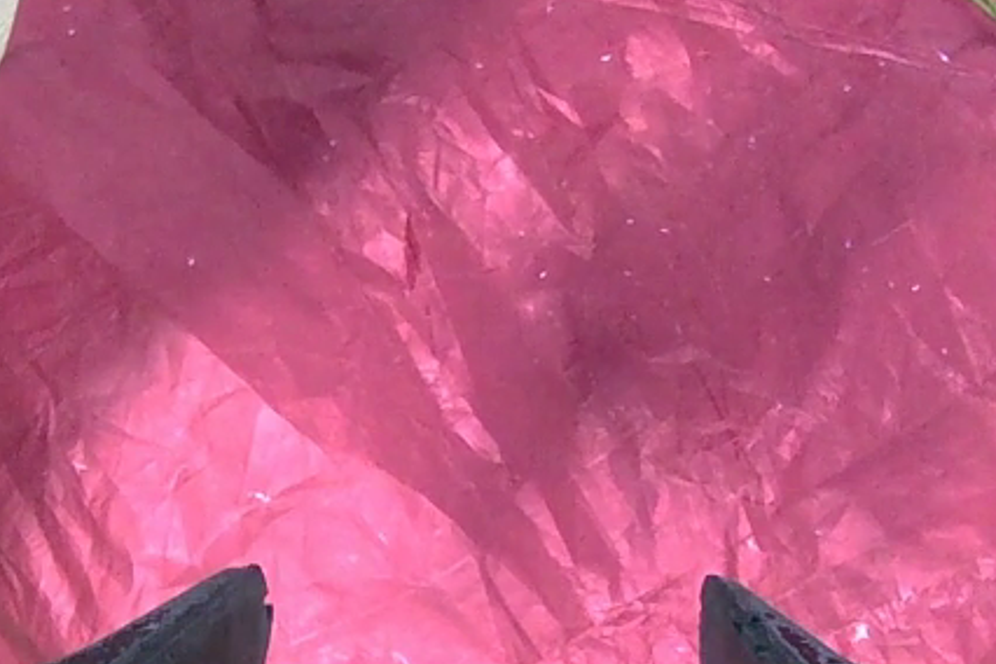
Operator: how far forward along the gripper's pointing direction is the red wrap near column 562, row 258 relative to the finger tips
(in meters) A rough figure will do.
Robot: 0.12
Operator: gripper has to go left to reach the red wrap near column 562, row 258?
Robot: nope
